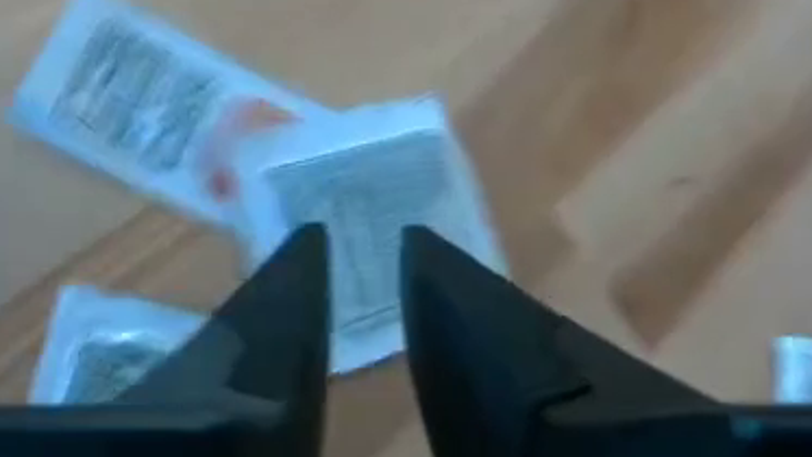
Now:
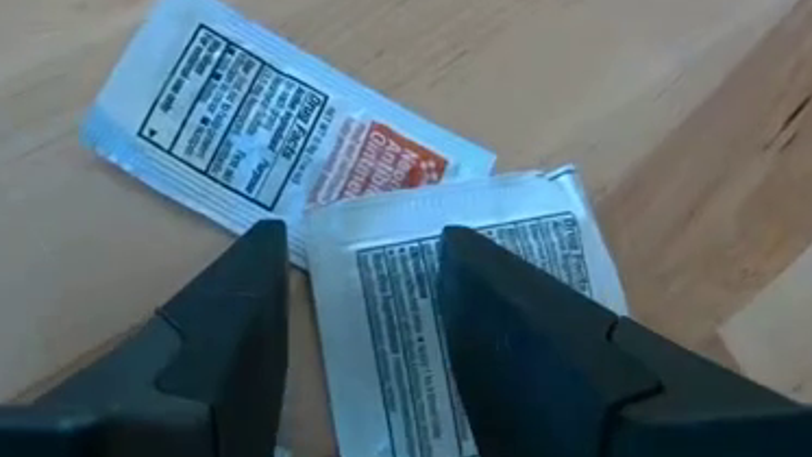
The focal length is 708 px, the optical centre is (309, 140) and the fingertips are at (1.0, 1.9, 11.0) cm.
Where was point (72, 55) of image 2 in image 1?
out of view
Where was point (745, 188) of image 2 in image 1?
[576, 97]
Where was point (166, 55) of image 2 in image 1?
[79, 49]
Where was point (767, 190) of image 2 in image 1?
[592, 98]
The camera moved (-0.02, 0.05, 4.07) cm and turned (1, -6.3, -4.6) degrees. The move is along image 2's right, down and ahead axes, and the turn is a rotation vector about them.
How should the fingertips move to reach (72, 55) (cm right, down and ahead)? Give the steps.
In image 1: out of view, so can't triangulate
Depth by eye ≈ 10.6 cm
Right of the camera = (x - centre x) × depth / focal length = (72 - 309) × 10.6 / 708 = -3.5 cm
Down from the camera = (y - centre y) × depth / focal length = (55 - 140) × 10.6 / 708 = -1.3 cm
Offset = (right, down, depth) - fingertips = (-3.5, -1.3, 10.6) - (1.0, 1.9, 11.0) = (-4.5, -3.2, -0.4) cm
Between the fingers? no
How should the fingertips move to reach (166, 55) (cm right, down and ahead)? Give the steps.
In image 1: (79, 49)
Lens distortion: small
With the camera's turn undone = (79, 49) rotated by (-1, 6.3, 4.6) degrees = (170, 49)
Disparity in y = 49 - 55 = -6 px, too small to triangulate
Depth by eye ≈ 11.1 cm
Right of the camera = (x - centre x) × depth / focal length = (166 - 309) × 11.1 / 708 = -2.2 cm
Down from the camera = (y - centre y) × depth / focal length = (55 - 140) × 11.1 / 708 = -1.3 cm
Offset = (right, down, depth) - fingertips = (-2.2, -1.3, 11.1) - (1.0, 1.9, 11.0) = (-3.2, -3.2, 0.1) cm
Between the fingers? no
